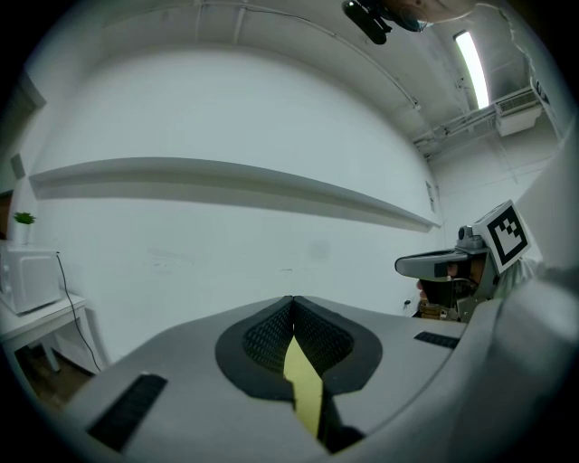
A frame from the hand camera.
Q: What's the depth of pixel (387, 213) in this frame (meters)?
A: approx. 1.188 meters
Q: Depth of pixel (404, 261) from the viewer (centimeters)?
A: approx. 15.4 centimeters
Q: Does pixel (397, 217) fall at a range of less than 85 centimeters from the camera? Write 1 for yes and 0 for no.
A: 0
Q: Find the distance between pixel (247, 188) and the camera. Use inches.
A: approx. 27.2 inches
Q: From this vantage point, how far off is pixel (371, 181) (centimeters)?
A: approx. 89.9 centimeters
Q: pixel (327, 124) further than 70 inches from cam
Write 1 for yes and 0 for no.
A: 0
